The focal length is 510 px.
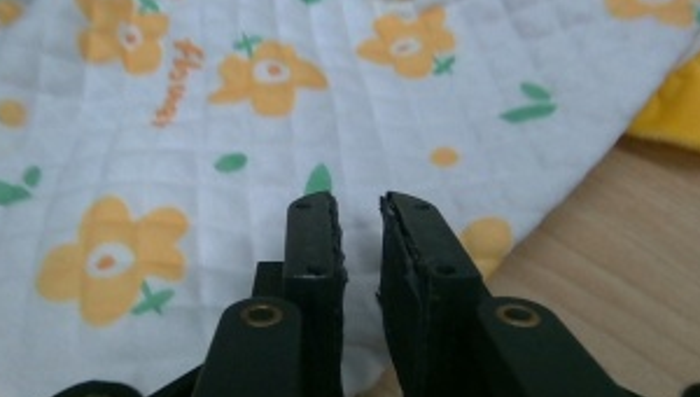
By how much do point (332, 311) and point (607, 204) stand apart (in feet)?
0.312

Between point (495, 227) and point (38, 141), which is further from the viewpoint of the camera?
point (38, 141)

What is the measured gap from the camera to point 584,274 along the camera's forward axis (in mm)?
125

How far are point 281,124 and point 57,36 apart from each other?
7.4 cm

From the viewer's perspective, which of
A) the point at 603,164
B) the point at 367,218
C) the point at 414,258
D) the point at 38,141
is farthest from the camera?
the point at 603,164

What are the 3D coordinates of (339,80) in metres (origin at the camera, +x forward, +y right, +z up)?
(0.118, -0.003, 0.027)

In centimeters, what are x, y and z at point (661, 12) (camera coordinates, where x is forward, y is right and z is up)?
(12.3, 7.2, 4.3)

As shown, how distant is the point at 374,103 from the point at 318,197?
3.3 cm

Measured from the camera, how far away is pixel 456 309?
0.232ft

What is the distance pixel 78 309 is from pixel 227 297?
1.01 inches

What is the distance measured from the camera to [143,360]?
8.1 centimetres

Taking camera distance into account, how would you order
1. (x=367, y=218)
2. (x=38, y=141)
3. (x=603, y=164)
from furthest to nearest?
(x=603, y=164) > (x=38, y=141) > (x=367, y=218)

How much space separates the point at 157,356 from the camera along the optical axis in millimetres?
82

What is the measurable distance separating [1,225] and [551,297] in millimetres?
126

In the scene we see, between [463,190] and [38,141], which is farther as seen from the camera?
[38,141]

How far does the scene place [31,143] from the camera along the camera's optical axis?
0.395 feet

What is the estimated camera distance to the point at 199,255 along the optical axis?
8.9 centimetres

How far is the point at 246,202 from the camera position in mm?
96

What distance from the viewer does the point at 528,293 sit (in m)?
0.122

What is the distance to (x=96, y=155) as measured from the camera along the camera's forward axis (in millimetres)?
104

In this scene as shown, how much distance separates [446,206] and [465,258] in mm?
24

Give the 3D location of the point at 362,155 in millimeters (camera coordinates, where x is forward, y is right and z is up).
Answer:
(102, 2, 9)

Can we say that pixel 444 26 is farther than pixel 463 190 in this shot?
Yes
